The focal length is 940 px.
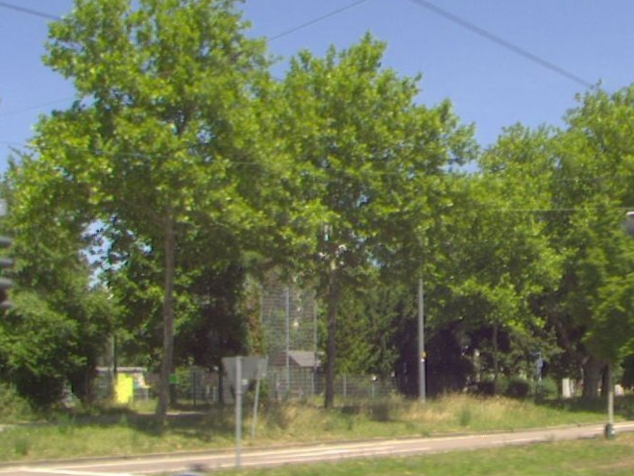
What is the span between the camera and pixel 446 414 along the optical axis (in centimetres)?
3726

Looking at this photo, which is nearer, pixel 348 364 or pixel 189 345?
pixel 189 345

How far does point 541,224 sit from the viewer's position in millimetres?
47537

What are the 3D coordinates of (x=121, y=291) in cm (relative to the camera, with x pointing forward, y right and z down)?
(3991, -805, 219)

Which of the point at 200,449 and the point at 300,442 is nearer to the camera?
the point at 200,449

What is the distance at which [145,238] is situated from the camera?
3933 cm

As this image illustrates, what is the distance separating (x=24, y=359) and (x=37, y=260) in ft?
13.2

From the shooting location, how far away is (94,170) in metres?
26.5

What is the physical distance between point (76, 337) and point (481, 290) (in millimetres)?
17342

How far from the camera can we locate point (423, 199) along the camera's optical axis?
32.5 meters

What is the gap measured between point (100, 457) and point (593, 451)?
12.2 meters

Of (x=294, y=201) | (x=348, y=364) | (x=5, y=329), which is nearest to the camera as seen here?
(x=294, y=201)

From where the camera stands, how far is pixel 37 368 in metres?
34.0

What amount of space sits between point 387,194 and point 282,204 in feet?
19.0

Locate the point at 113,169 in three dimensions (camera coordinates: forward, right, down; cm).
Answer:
(2678, -552, -174)

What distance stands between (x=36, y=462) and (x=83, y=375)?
1674 centimetres

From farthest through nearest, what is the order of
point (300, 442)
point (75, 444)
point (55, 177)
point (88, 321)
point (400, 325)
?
1. point (400, 325)
2. point (88, 321)
3. point (300, 442)
4. point (55, 177)
5. point (75, 444)

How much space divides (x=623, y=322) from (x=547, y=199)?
19905mm

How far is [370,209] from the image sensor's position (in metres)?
32.8

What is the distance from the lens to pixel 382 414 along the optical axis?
35892 mm

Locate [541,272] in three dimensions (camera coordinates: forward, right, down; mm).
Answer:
(43724, 10533, 1533)

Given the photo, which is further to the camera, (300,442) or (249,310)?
(249,310)

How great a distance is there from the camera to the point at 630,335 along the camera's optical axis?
995 inches
